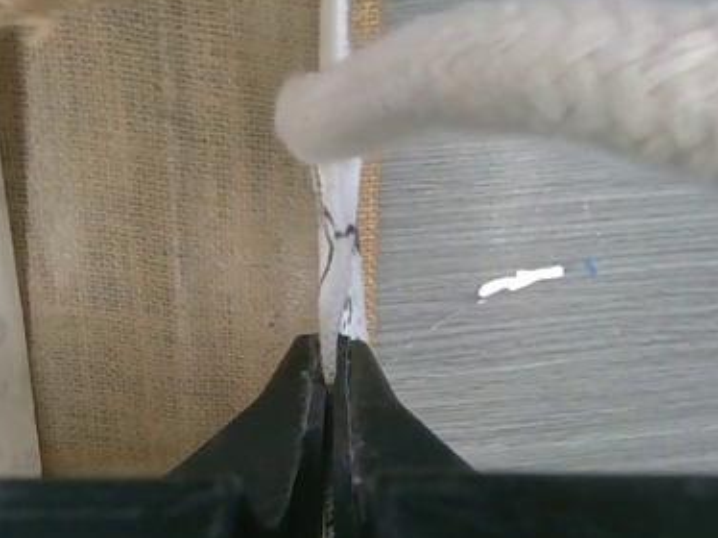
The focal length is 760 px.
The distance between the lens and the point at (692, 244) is 279 mm.
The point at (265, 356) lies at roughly 283 mm from the camera.
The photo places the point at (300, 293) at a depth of 275 mm.
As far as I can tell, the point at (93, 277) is 269 mm from the camera.
